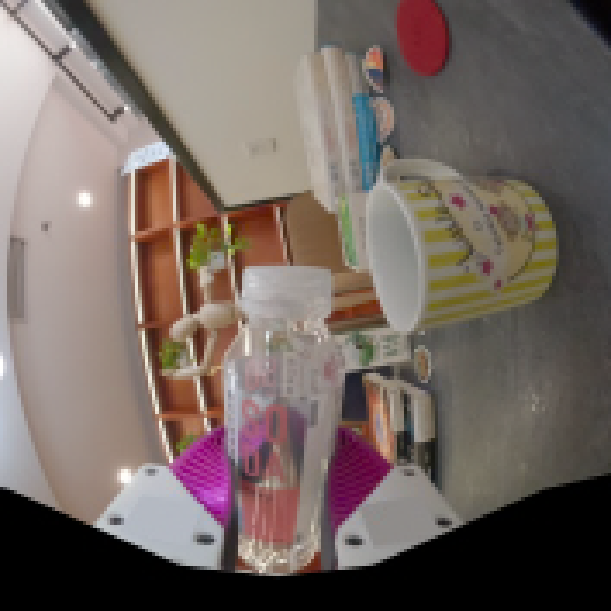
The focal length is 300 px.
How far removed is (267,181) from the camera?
1.114 m

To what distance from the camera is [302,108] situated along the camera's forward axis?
0.412 m

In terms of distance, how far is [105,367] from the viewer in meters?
1.868

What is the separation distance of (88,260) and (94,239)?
0.216m

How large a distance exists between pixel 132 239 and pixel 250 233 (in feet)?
3.459

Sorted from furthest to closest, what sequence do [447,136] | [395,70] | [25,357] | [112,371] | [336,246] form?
[112,371], [25,357], [336,246], [395,70], [447,136]

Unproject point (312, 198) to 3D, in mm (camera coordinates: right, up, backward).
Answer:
(30, 386, -1045)

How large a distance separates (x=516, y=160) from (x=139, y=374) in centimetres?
279.1

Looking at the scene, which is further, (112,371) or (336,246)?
(112,371)

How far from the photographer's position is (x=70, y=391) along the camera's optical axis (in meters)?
1.431

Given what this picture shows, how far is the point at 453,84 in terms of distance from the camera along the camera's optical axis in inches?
6.09

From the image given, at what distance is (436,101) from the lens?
0.621ft

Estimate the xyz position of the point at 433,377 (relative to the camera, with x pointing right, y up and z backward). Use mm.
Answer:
(154, -86, -332)

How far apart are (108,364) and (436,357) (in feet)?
7.619

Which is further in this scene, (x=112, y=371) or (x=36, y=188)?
(x=112, y=371)

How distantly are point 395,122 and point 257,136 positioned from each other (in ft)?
2.103

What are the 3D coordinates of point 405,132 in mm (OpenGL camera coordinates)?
(111, 182, -270)

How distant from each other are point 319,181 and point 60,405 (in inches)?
75.43

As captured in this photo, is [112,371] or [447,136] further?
[112,371]

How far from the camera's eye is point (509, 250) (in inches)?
4.51

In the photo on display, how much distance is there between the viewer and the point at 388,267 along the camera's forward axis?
17.5 centimetres

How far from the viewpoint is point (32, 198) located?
1.202 m

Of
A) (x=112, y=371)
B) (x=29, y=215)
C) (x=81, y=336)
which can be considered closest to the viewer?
(x=29, y=215)
